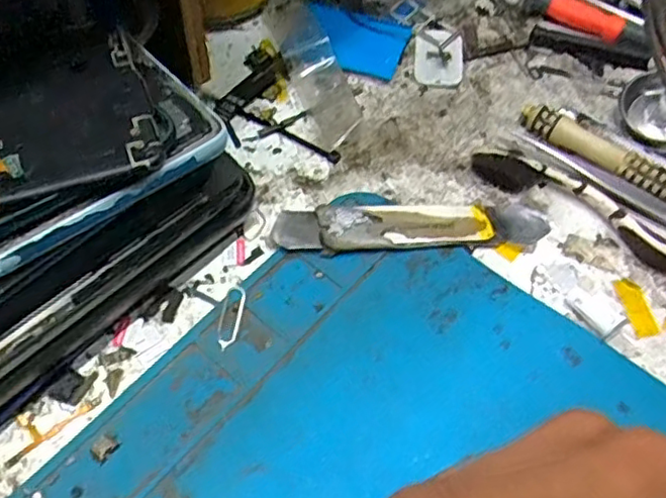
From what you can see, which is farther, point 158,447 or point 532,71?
point 532,71

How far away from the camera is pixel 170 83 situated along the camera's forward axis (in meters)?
0.219

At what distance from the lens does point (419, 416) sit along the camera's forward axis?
23.2 centimetres

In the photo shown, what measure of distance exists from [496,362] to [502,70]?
164 mm

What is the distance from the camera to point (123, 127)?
191mm

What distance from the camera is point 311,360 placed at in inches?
9.42

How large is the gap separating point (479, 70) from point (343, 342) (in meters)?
0.172

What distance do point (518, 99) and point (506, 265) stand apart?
0.325 feet

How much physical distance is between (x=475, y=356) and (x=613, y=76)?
0.183 metres

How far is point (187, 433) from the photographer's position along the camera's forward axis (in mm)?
223

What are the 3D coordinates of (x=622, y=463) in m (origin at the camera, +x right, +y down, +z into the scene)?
(0.050, 0.037, 0.112)

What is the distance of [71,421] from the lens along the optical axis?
8.93 inches

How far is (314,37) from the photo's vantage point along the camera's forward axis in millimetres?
315

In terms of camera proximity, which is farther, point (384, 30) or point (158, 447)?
point (384, 30)

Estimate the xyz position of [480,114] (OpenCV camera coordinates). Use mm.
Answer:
(72, -65, 316)

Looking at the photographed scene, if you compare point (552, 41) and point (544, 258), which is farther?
point (552, 41)

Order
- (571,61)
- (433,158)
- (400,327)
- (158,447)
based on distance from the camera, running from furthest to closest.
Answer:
(571,61)
(433,158)
(400,327)
(158,447)

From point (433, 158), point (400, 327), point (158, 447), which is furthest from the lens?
point (433, 158)

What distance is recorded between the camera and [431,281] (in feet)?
0.862

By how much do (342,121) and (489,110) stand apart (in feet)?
0.243

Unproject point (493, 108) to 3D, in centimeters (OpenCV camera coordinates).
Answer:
(7.9, -6.9, 31.9)

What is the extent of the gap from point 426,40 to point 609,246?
0.464 feet

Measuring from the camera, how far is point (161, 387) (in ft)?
0.762
